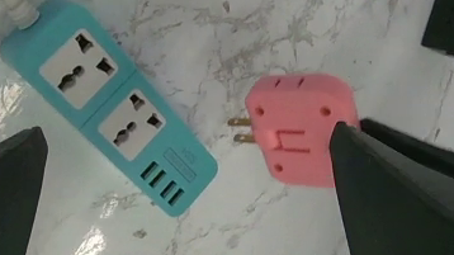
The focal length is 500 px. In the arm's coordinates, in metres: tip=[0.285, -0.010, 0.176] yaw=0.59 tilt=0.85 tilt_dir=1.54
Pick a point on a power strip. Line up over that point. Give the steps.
Power strip: at (66, 56)
Going straight down, the gripper lands at: (46, 67)
Error right in the image ≈ 0.011 m
Error up in the image ≈ 0.004 m
Image right, in the arm's axes = (cos(yaw), sin(yaw)) = (cos(0.59), sin(0.59)) = (0.831, 0.556)
Image up, in the arm's axes = (-sin(yaw), cos(yaw)) = (-0.556, 0.831)
Move = error right * image right + error up * image up = 0.011 * (0.831, 0.556) + 0.004 * (-0.556, 0.831) = (0.007, 0.009) m
Target = tip + move = (0.285, -0.010) + (0.007, 0.009) = (0.292, -0.001) m
Distance to move = sqrt(0.007^2 + 0.009^2) = 0.011 m
Already lined up (within 0.02 m)? 0.011 < 0.02, so yes
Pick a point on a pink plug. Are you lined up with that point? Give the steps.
Pink plug: at (294, 108)
Going straight down, the gripper lands at: (46, 67)
Error right in the image ≈ 0.104 m
Error up in the image ≈ -0.021 m
Image right, in the arm's axes = (cos(yaw), sin(yaw)) = (cos(0.59), sin(0.59)) = (0.831, 0.556)
Image up, in the arm's axes = (-sin(yaw), cos(yaw)) = (-0.556, 0.831)
Move = error right * image right + error up * image up = 0.104 * (0.831, 0.556) + (-0.021) * (-0.556, 0.831) = (0.098, 0.040) m
Target = tip + move = (0.285, -0.010) + (0.098, 0.040) = (0.383, 0.030) m
Distance to move = sqrt(0.098^2 + 0.040^2) = 0.106 m
Lined up (within 0.02 m)? 0.106 >= 0.02, so no
